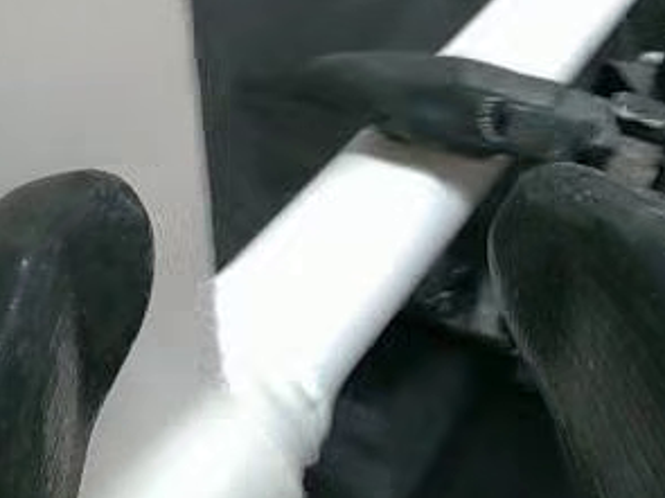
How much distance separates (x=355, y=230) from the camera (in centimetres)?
22.2

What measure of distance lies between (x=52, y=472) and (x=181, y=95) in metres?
0.06

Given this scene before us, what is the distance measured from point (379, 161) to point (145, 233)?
0.14 metres

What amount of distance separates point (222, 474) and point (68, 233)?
0.391 feet

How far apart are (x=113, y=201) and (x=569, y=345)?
0.151 feet

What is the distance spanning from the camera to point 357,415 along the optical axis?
22.0 cm

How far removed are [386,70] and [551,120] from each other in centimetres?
4.2

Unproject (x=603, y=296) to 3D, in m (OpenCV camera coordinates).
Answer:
(0.023, 0.004, 0.081)

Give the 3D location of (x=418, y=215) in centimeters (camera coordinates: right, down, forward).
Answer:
(2.0, -0.9, 22.7)

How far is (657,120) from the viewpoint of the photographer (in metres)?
0.26

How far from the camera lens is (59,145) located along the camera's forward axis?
0.347 feet

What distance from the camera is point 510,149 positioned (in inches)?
8.99

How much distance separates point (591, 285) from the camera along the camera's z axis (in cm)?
8.4

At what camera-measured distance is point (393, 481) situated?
0.696 ft

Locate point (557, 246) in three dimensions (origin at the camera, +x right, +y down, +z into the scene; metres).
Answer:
(0.021, 0.000, 0.091)

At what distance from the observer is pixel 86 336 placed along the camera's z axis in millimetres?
84

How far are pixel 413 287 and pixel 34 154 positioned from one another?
135 mm

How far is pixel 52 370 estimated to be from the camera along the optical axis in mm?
69
